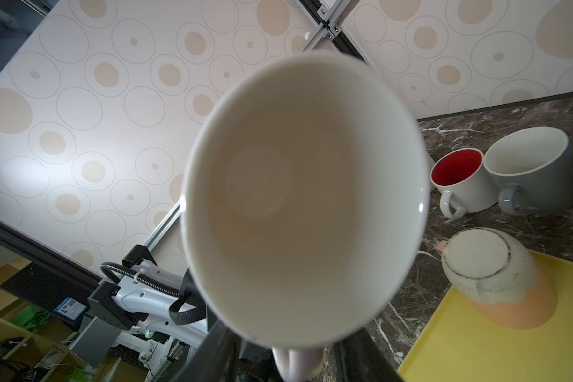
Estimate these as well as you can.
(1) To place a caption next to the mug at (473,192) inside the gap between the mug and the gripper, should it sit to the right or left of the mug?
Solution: left
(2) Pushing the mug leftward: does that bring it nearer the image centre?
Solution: yes
